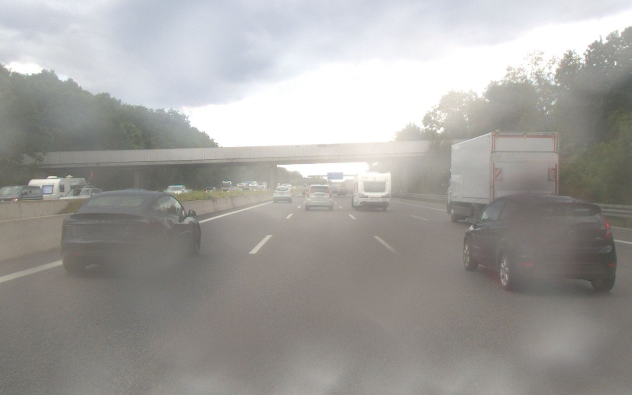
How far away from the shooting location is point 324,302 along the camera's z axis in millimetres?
8528

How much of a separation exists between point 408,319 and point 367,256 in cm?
692

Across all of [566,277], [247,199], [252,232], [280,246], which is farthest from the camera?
[247,199]

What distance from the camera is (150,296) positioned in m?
9.07

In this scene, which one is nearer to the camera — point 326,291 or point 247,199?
point 326,291

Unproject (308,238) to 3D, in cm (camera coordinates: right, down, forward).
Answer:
(-22, 116, 1931)

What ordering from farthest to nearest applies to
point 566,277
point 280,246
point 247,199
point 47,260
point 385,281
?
1. point 247,199
2. point 280,246
3. point 385,281
4. point 47,260
5. point 566,277

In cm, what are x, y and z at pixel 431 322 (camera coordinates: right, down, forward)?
(130, 134, 723)

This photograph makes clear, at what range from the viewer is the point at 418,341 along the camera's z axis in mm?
6438

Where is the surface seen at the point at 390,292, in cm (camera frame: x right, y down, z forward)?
(109, 132, 933)

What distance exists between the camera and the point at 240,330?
6920 mm

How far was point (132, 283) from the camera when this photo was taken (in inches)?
372

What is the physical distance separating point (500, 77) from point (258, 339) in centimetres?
1834

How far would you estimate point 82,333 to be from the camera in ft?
22.3

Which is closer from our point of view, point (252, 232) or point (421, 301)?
point (421, 301)

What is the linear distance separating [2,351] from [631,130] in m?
34.5

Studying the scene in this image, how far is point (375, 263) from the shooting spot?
512 inches

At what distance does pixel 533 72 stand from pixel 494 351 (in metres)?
18.4

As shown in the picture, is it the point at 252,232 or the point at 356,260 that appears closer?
the point at 356,260

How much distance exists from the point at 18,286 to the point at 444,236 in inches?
550

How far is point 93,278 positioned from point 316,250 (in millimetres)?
7238

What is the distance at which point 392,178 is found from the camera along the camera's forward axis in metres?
42.7

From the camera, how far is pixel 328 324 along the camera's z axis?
7247mm
